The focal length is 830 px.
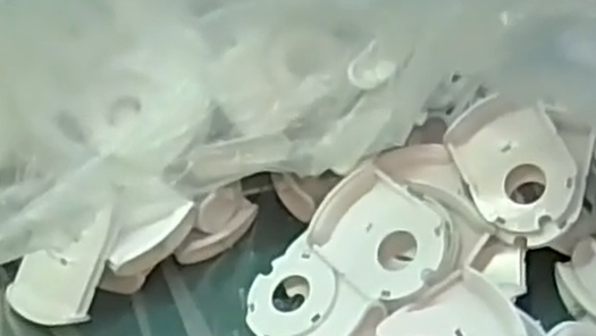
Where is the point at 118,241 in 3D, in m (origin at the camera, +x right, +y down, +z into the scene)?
(-0.099, 0.041, 0.470)

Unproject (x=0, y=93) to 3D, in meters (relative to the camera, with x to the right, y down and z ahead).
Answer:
(-0.180, -0.044, 0.530)

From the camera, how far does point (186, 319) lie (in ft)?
1.537

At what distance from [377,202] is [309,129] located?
0.204 ft

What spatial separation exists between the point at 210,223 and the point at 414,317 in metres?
0.141

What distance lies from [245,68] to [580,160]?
0.218 metres

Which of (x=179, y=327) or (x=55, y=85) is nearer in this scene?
(x=179, y=327)

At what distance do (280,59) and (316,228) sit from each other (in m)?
0.119

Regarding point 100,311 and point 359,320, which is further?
point 100,311

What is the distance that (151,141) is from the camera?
1.538ft

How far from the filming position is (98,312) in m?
0.484

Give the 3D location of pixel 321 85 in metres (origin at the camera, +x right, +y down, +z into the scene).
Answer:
(0.014, -0.046, 0.468)

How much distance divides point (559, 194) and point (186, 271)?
22.3 centimetres

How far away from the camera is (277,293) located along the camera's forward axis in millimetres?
476

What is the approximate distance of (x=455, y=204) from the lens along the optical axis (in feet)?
1.487

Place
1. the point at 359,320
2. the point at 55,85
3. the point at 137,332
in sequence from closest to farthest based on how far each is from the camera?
the point at 359,320 → the point at 137,332 → the point at 55,85

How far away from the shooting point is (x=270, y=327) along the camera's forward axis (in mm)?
456

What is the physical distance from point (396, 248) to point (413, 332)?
0.051 m

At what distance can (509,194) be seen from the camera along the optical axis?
18.15 inches

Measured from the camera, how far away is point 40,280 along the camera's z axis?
48.4 cm

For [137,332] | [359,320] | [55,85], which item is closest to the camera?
[359,320]

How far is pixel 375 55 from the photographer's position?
1.491 ft
